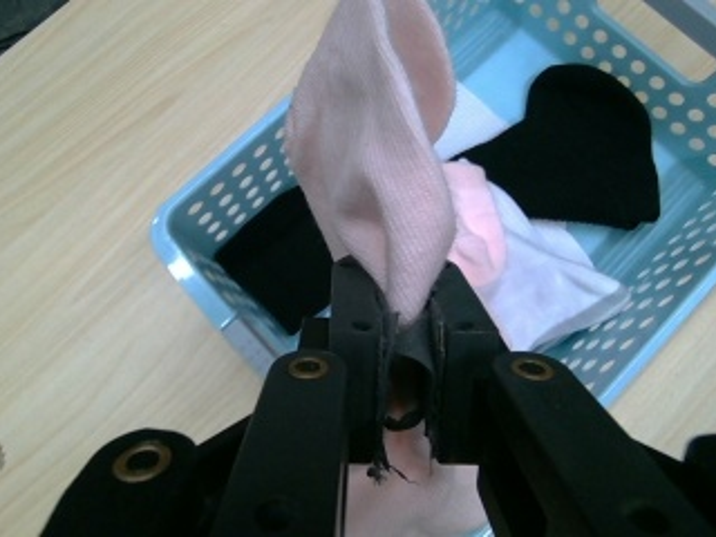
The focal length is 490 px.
the spot at [462, 390] camera range ... 3.2 inches.
range to the light blue plastic basket near [211, 303] ... 8.9 inches.
the white sock near [558, 287] depth ... 10.9 inches.
camera depth of the spot at [526, 79] ... 13.3 inches.
